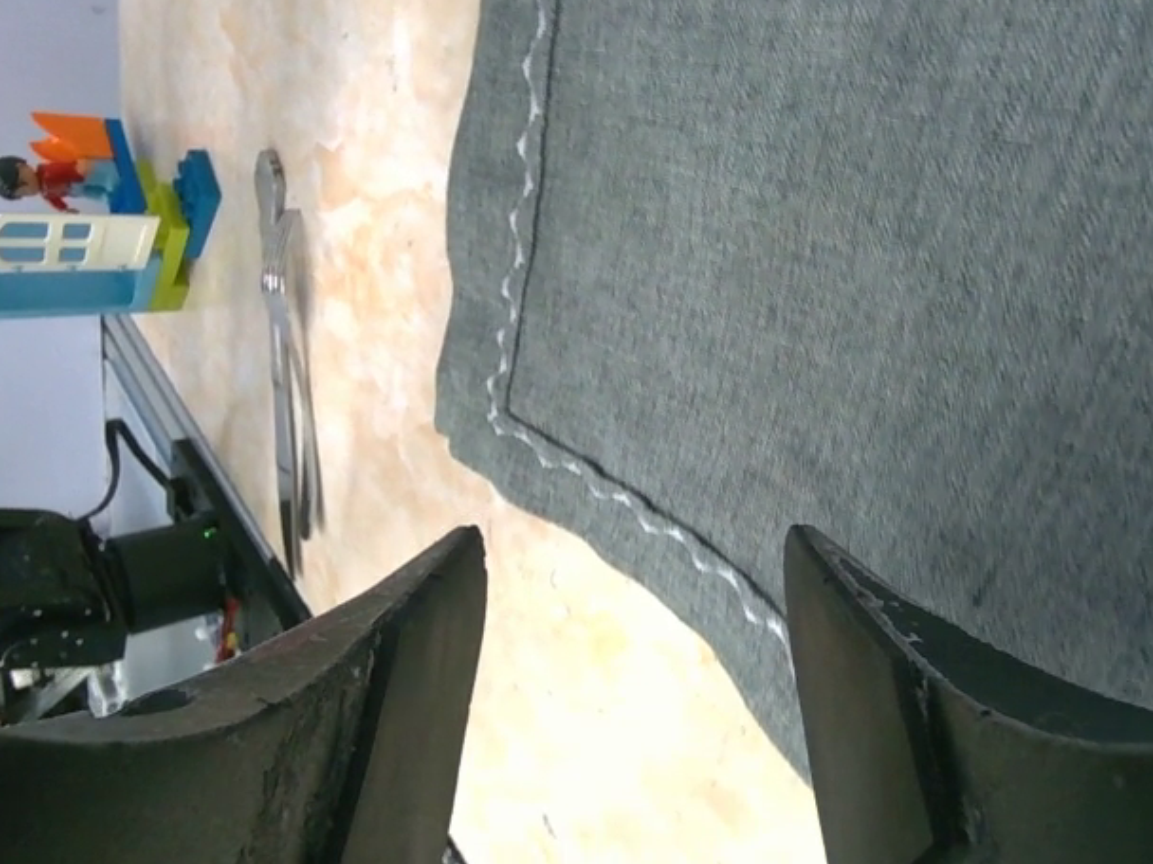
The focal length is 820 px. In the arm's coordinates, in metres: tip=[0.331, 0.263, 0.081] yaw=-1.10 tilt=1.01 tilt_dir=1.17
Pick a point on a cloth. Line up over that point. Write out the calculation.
Cloth: pixel (954, 258)
Where the gripper would land: (833, 486)
Gap right in the picture ≈ 0.028 m
Gap up in the picture ≈ 0.052 m
Picture right, in the arm's axes = (cos(yaw), sin(yaw)) = (cos(-1.10), sin(-1.10)) = (0.454, -0.891)
Picture up, in the arm's axes = (-sin(yaw), cos(yaw)) = (0.891, 0.454)
Move = gap right * picture right + gap up * picture up = 0.028 * (0.454, -0.891) + 0.052 * (0.891, 0.454) = (0.059, -0.001) m
New position = tip + move = (0.331, 0.263) + (0.059, -0.001) = (0.390, 0.262) m
Length of the move = sqrt(0.059^2 + (-0.001)^2) = 0.059 m
Lined up before moving (within 0.02 m)? 0.059 >= 0.02, so no
